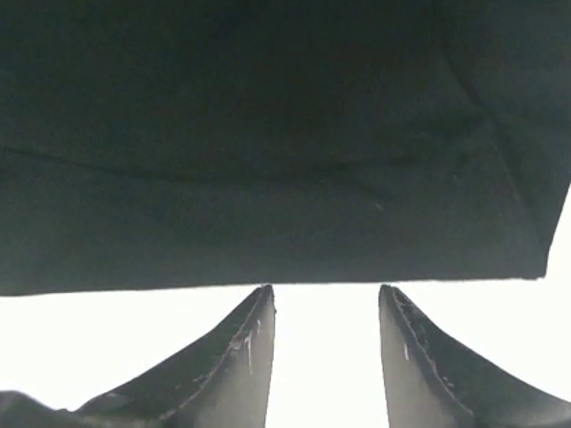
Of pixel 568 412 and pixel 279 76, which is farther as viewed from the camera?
pixel 279 76

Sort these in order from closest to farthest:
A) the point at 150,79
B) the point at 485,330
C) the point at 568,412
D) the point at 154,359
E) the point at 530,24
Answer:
the point at 568,412, the point at 530,24, the point at 150,79, the point at 485,330, the point at 154,359

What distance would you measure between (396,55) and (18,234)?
0.565 feet

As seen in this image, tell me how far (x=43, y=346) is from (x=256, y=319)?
19.3 centimetres

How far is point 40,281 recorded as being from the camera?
0.247 metres

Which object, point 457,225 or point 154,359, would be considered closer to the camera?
point 457,225

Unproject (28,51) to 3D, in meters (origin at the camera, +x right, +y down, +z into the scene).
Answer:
(-0.091, -0.057, 0.200)

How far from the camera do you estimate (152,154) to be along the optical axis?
0.211 metres

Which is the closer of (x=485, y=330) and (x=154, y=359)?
(x=485, y=330)

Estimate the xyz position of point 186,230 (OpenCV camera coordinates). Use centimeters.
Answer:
(-4.0, 0.7, 22.4)

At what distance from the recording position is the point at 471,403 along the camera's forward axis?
0.228 ft

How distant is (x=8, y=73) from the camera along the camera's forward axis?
0.204 metres

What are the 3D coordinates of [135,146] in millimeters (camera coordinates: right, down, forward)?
(-57, -25, 210)

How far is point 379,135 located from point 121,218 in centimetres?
11.0

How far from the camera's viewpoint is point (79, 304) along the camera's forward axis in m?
0.254

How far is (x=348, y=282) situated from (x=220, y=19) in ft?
0.372

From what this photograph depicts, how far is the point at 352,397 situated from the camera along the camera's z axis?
259 mm

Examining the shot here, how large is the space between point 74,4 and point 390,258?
0.481 ft

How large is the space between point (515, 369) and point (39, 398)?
0.794 ft

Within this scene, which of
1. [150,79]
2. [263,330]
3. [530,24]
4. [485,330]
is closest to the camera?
[263,330]

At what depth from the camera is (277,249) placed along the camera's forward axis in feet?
0.728

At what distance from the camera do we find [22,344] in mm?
270

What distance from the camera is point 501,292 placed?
0.221 meters
